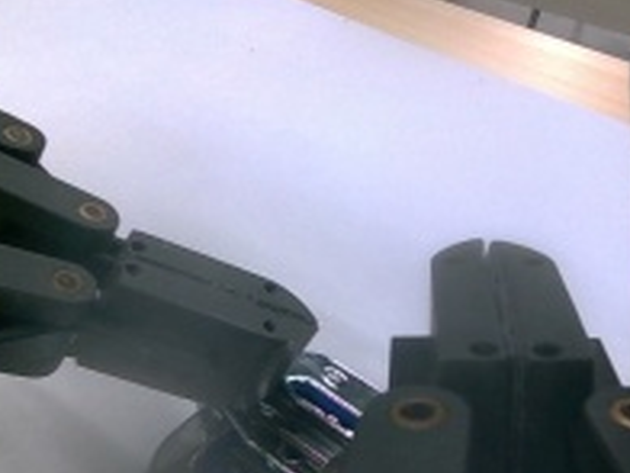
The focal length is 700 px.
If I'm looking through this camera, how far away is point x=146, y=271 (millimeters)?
Roughly 134 mm.
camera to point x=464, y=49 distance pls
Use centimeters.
Roughly 38.3 cm.
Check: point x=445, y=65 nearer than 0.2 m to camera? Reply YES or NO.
NO.
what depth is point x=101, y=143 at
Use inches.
Roughly 11.2 in.
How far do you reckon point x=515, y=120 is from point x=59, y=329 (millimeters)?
Roughly 214 mm.
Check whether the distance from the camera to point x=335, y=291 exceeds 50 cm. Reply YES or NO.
NO.
